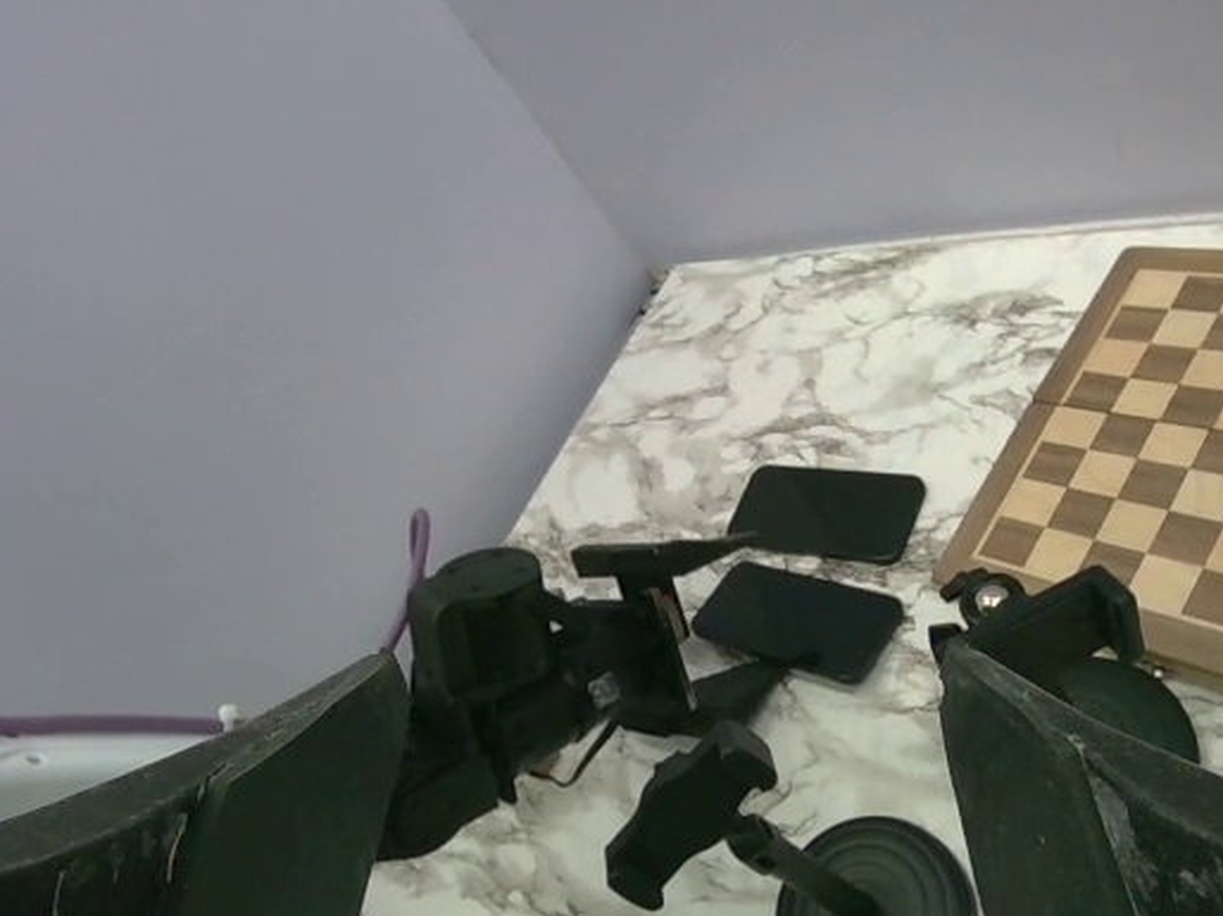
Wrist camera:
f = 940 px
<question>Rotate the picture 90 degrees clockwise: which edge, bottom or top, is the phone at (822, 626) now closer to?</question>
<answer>bottom</answer>
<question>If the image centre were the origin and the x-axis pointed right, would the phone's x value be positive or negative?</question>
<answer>positive</answer>
